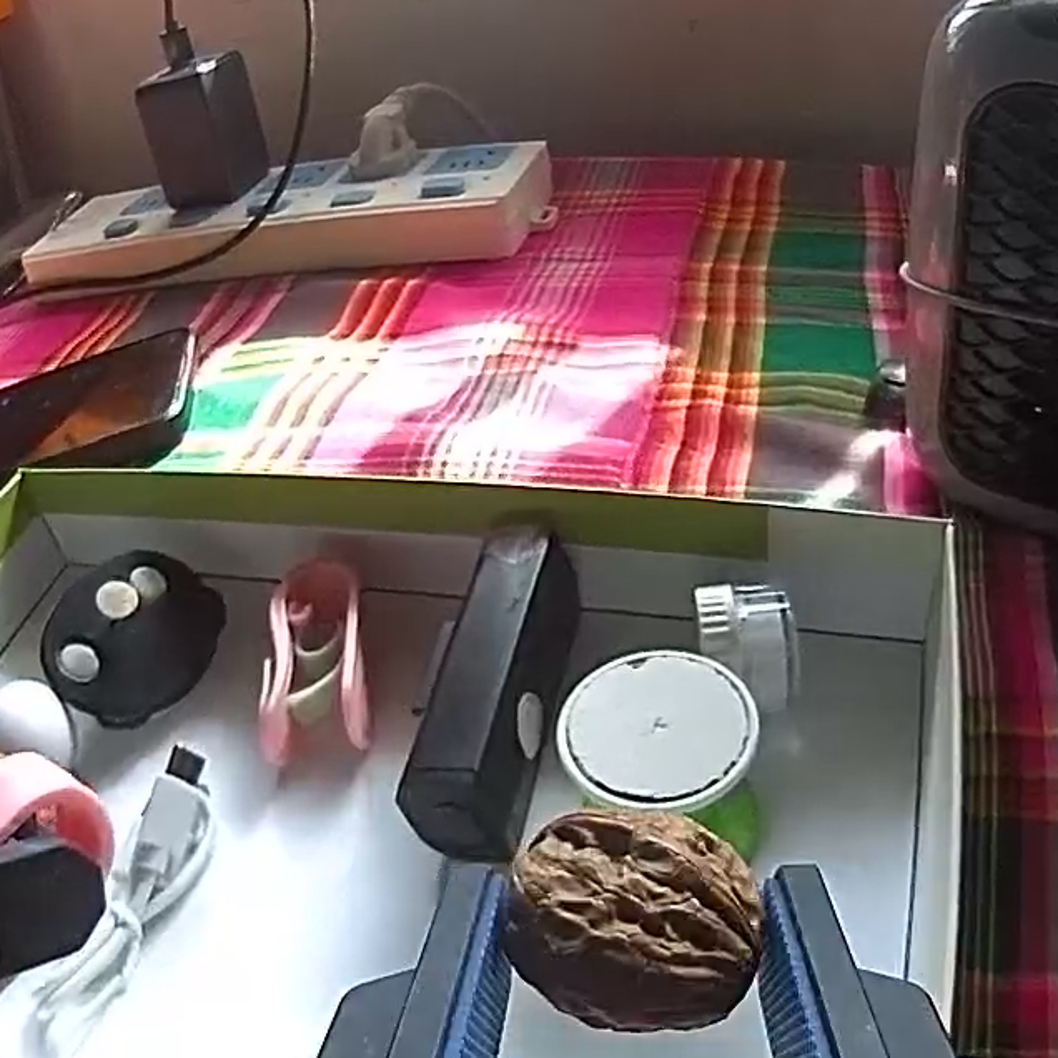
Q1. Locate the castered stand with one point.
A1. not visible

Q2. Find a walnut. Give the pixel, then the depth in mm.
A2. 637,919, 105mm

Q3. Give the pixel coordinates of a green-based round stand.
A3. 662,736

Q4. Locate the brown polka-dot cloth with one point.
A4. brown polka-dot cloth not visible

